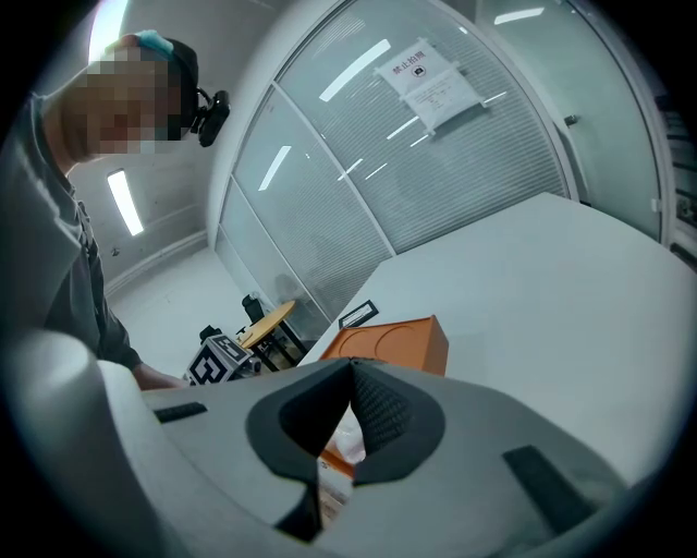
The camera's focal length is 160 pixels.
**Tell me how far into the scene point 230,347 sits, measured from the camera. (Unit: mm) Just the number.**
209

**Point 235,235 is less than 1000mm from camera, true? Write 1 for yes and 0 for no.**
0

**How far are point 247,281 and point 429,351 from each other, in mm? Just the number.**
3050

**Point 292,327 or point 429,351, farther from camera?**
point 292,327

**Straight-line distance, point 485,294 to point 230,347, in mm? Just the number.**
507

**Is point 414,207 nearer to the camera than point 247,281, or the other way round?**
point 414,207

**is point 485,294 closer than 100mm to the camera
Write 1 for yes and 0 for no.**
0

